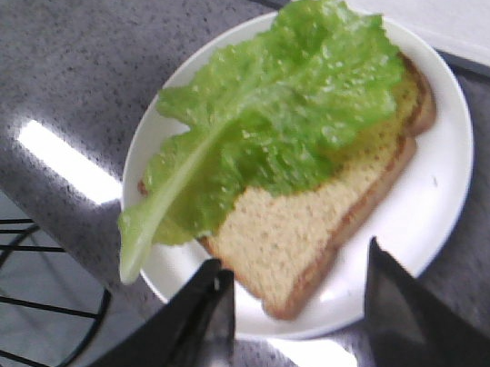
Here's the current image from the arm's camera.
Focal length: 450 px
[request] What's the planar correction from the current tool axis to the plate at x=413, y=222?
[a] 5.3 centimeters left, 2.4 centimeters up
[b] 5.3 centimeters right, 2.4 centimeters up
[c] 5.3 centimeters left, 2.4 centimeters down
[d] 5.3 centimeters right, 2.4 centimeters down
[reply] [d] 5.3 centimeters right, 2.4 centimeters down
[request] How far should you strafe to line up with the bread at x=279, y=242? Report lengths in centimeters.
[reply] 0.8 centimeters left
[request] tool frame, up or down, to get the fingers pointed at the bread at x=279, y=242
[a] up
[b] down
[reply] [b] down
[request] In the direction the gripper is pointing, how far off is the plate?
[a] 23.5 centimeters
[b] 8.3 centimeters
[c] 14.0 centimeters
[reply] [b] 8.3 centimeters
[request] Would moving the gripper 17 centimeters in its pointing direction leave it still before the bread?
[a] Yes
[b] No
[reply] [b] No
